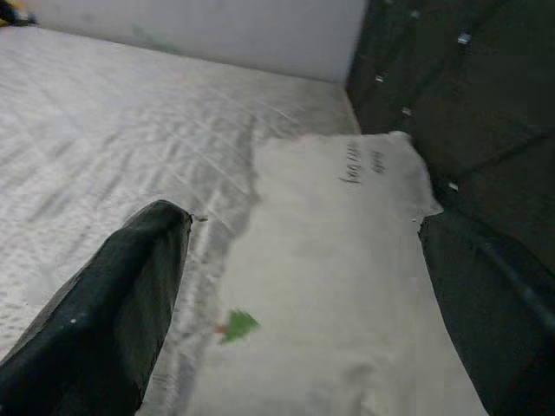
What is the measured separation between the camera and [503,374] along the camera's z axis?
0.068 metres

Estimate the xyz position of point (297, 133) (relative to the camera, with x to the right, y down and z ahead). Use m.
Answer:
(0.049, -0.208, 1.039)

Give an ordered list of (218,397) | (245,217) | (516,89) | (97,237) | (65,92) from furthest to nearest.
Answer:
(65,92)
(245,217)
(97,237)
(516,89)
(218,397)

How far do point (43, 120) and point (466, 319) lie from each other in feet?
3.348

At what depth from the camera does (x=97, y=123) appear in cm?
88.8

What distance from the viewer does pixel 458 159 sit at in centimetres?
56.3

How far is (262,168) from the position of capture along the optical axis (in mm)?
668

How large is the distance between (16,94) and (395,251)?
105.2cm

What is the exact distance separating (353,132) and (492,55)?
1.946ft

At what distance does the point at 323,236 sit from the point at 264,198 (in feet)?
0.486

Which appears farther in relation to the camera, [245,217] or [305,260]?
[245,217]

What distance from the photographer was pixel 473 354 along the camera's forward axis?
7.8cm

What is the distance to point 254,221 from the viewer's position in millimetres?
524

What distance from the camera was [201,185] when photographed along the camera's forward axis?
0.765 metres

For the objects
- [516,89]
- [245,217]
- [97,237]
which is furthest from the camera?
[245,217]

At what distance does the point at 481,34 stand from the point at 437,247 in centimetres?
60.1

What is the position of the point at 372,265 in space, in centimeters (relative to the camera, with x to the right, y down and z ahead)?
(10.7, 7.2, 40.8)

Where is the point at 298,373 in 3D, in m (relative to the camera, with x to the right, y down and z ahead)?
(0.018, 0.164, 0.339)

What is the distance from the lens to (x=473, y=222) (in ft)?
0.279

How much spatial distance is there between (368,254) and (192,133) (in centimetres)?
66.2

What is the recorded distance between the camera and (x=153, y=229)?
0.078 metres

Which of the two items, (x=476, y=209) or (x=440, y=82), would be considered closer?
(x=476, y=209)

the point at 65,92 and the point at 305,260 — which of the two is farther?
the point at 65,92
